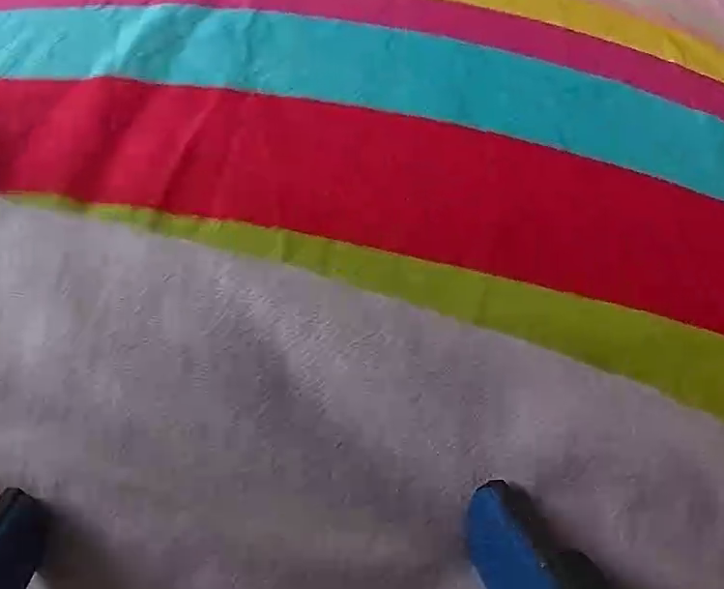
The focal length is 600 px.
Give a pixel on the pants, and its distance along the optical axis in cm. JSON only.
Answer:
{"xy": [159, 433], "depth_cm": 11.2}

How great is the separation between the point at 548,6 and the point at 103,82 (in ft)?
0.71

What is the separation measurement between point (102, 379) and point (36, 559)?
0.04m

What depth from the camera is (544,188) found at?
18.9 cm

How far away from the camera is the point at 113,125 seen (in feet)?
0.62

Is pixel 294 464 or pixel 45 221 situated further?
pixel 45 221

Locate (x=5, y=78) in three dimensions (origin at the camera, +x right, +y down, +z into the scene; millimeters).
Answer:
(-145, -94, 207)

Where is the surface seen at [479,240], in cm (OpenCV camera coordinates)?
(3.5, -1.6, 17.2)

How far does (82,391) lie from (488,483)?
0.279ft

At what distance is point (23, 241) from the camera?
141 millimetres

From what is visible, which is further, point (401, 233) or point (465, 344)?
point (401, 233)

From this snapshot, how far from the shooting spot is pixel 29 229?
14.4 centimetres

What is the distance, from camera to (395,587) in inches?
3.73

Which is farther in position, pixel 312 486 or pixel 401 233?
pixel 401 233

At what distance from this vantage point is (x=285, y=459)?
4.30 inches

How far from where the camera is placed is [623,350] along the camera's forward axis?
0.511ft

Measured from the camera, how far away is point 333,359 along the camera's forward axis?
0.12m

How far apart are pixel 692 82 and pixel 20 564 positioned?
319 mm
